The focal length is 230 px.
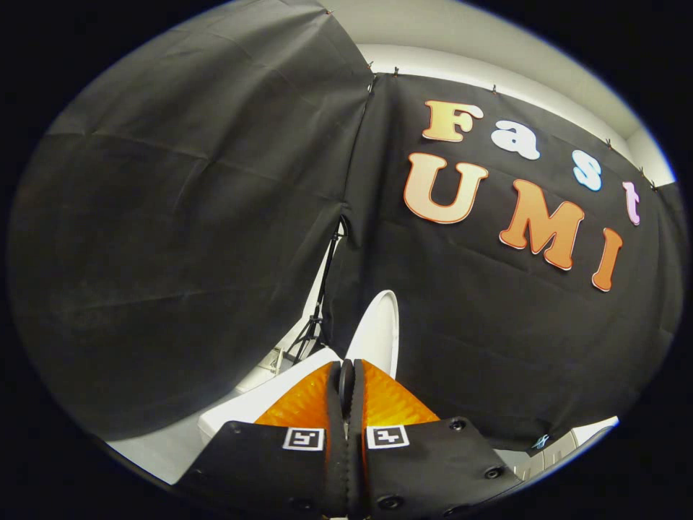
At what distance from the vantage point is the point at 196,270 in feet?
2.085

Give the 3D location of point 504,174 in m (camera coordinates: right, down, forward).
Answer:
(0.737, -0.464, 0.828)

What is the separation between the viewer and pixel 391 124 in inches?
44.20

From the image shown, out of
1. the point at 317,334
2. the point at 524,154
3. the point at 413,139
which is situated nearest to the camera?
the point at 524,154

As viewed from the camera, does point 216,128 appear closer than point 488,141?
Yes

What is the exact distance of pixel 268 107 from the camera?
0.573m

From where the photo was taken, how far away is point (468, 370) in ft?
3.113

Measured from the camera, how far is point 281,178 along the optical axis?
80.8 cm

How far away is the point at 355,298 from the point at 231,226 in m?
0.952

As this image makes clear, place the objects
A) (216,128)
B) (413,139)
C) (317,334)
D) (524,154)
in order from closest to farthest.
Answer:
(216,128) < (524,154) < (413,139) < (317,334)

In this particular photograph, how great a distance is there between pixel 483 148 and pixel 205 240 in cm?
126.5

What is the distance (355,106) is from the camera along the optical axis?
37.80 inches

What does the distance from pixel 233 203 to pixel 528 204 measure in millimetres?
1192

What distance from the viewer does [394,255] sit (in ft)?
3.951

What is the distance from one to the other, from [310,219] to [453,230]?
0.683 meters

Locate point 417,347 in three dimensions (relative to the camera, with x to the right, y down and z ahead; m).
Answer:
(0.380, 0.531, 1.121)

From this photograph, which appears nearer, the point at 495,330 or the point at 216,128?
the point at 216,128

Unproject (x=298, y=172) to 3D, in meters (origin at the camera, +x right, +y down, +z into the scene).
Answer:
(-0.195, -0.410, 0.871)

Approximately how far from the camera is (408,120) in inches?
41.81

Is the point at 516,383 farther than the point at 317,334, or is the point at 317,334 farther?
the point at 317,334

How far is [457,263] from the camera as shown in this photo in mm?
1004

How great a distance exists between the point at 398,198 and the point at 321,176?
0.429 m

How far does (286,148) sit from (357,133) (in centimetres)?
54.6
